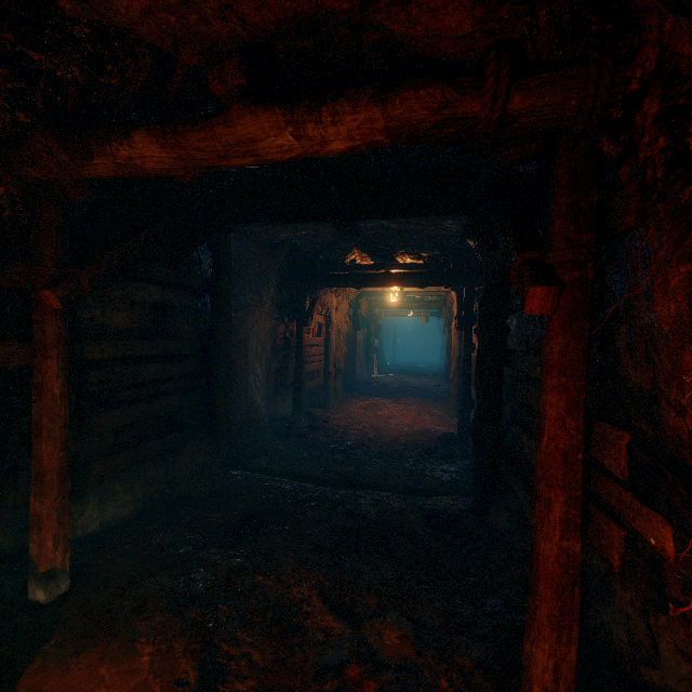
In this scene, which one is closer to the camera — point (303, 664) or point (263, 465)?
point (303, 664)

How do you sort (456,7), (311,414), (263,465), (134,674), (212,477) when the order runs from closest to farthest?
(456,7) < (134,674) < (212,477) < (263,465) < (311,414)

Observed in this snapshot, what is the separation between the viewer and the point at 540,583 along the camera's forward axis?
2.13 metres

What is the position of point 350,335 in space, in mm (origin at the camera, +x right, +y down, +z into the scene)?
(233, -492, 16562)

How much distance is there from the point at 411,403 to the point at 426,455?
5471 mm

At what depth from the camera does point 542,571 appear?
2.11 metres

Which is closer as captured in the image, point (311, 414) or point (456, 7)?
point (456, 7)

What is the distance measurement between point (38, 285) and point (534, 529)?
438cm

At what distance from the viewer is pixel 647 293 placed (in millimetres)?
1979

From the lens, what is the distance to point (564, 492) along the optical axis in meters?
2.03

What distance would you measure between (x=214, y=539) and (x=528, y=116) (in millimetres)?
4954

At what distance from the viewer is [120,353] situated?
13.2 ft

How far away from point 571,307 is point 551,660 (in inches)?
82.2

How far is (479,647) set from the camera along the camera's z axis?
106 inches

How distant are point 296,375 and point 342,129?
7.53 meters

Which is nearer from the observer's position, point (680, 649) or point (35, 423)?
point (680, 649)

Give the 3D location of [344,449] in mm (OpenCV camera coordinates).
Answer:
(-35, 2232, 7480)

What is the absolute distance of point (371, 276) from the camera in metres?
8.27

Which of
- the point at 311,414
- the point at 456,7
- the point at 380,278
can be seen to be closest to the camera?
the point at 456,7

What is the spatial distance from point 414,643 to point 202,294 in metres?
5.31

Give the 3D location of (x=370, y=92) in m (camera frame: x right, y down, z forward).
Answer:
(0.14, -1.44, 1.96)

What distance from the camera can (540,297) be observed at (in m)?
1.96

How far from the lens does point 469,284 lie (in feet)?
25.4
